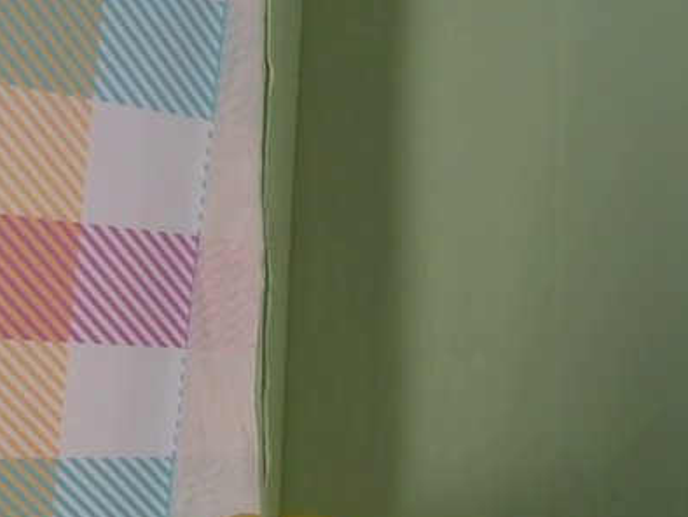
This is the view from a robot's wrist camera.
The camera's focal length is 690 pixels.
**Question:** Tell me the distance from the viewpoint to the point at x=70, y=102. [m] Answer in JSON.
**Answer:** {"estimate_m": 0.467}

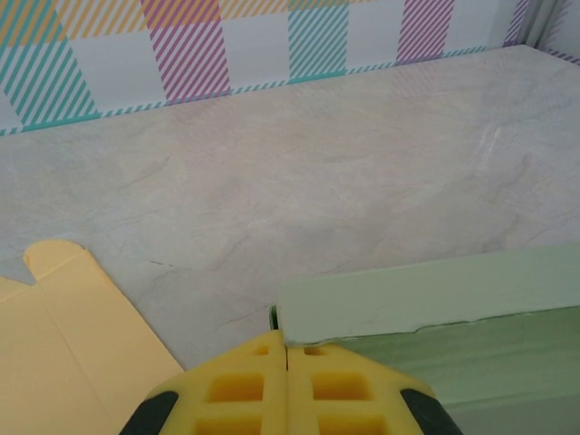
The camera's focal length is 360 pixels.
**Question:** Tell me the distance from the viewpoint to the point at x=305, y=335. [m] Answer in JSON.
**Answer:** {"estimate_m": 0.083}

